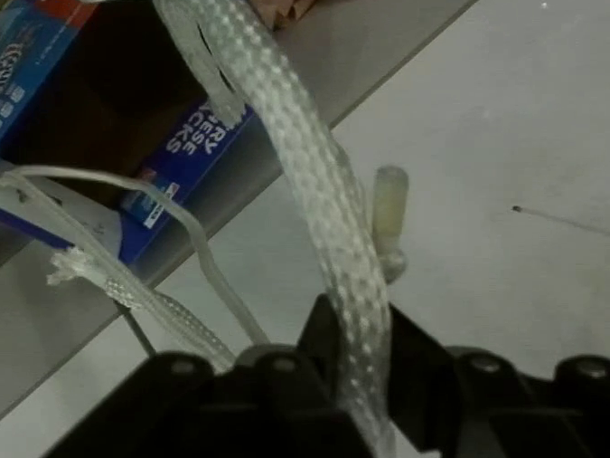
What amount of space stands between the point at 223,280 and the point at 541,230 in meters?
0.243

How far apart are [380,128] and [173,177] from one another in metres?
0.184

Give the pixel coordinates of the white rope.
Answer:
[314, 174]

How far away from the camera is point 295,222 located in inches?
21.88

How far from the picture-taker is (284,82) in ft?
0.493

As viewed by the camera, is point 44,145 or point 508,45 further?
point 44,145

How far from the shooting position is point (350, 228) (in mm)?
149

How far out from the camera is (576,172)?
45.5 centimetres

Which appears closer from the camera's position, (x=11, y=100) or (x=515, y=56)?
(x=11, y=100)

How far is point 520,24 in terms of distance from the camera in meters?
0.590

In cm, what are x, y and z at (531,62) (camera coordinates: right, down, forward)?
(17.6, -13.0, 54.9)

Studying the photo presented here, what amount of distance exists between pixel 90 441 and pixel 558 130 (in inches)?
17.83

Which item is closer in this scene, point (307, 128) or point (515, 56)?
point (307, 128)

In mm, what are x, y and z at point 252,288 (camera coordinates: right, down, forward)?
(-42, 47, 526)

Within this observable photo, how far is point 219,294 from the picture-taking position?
53.0 cm

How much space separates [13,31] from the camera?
0.539m

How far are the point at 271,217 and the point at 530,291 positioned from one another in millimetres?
235

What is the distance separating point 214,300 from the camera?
21.07 inches
